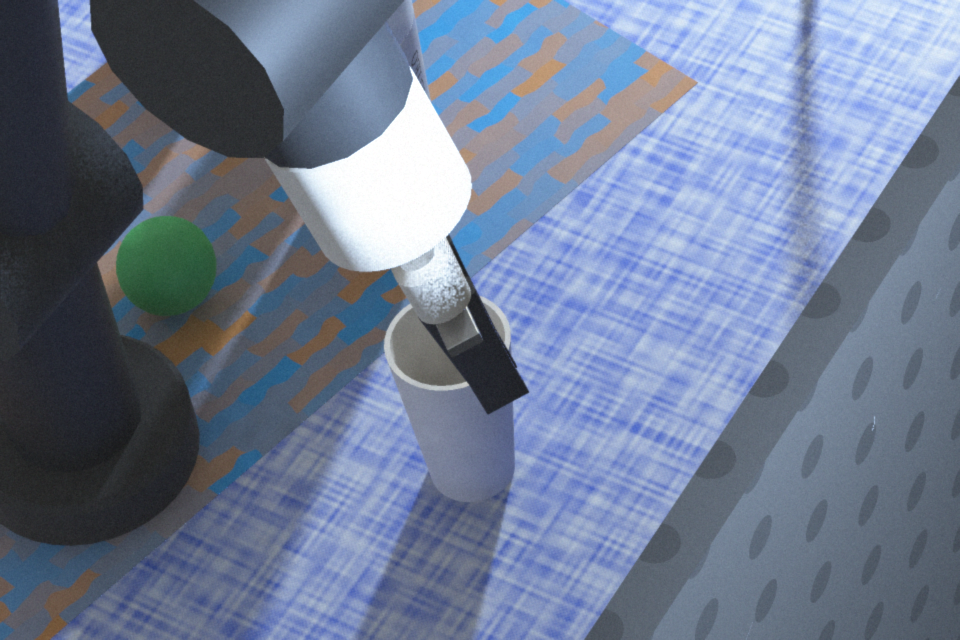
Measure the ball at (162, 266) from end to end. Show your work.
Actual size ~ 5.6 cm
Edge pixels: (116, 266), (216, 266)
Apparent size = 216 - 116 = 100 px
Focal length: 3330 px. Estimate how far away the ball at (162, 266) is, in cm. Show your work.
Distance from the camera = focal length * actual size / apparent size = 3330 * 5.6 / 100 = 186.5 cm
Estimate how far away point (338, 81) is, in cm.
134.4
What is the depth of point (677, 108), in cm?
195.0
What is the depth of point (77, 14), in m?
2.059
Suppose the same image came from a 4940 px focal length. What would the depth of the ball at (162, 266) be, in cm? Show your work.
Distance from the camera = focal length * actual size / apparent size = 4940 * 5.6 / 100 = 276.6 cm
